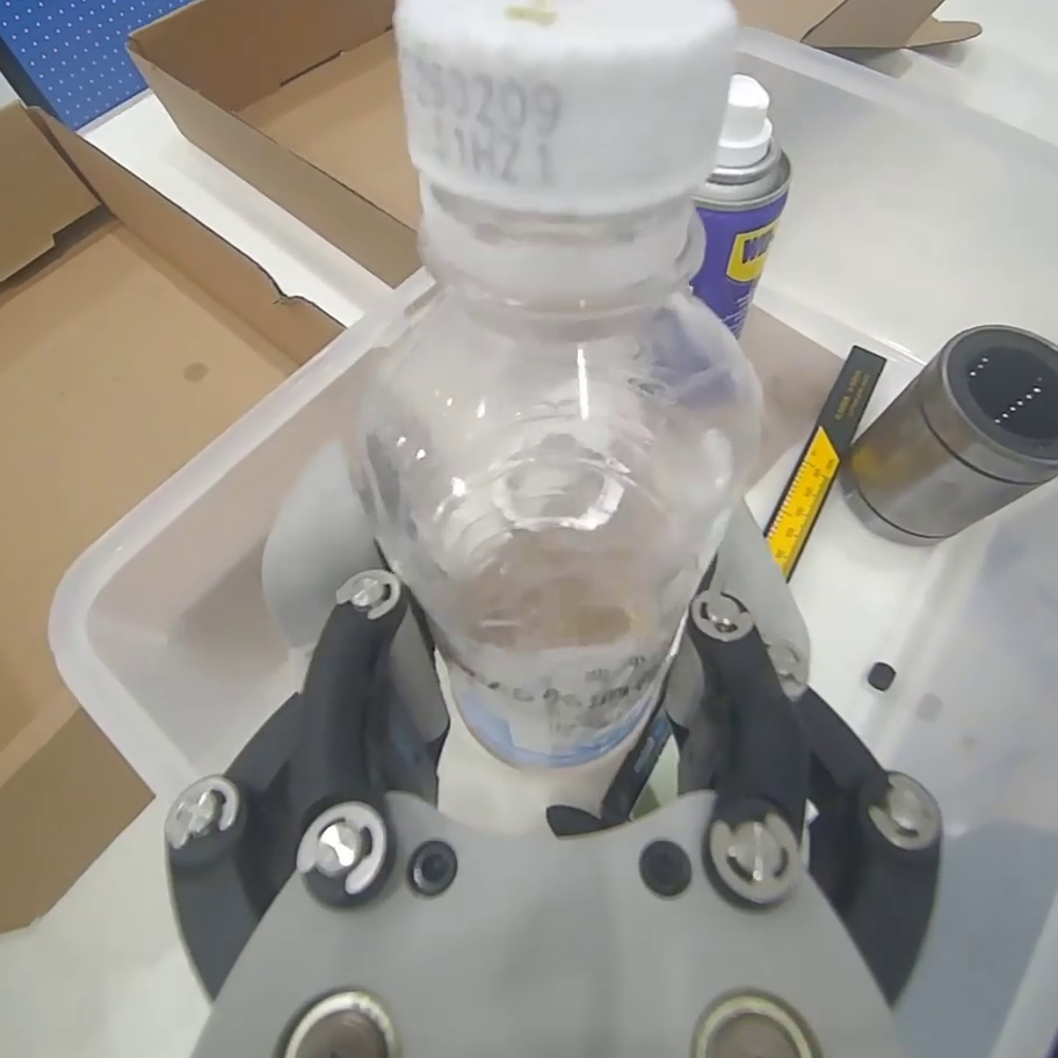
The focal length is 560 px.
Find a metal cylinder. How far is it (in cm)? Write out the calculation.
Position in the image: (1015, 393)
Endpoints: (926, 366), (1005, 505)
Size in pixels = √((1005 − 926)² + (505 − 366)²) = 160 px
Physical size ≈ 5.0 cm
Depth = focal length × physical size ÷ size in pixels = 560 × 5.0 ÷ 160 = 17.5 cm
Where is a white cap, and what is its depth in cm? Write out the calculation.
Position in the image: (747, 125)
Endpoints: (739, 166), (756, 80)
Size in pixels = √((756 − 739)² + (166 − 80)²) = 88 px
Physical size ≈ 2.4 cm
Depth = focal length × physical size ÷ size in pixels = 560 × 2.4 ÷ 88 = 15.3 cm
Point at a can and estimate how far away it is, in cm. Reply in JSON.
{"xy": [741, 202], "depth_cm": 16.6}
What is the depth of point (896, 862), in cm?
6.6
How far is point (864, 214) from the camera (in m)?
0.228
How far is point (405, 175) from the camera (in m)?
0.329
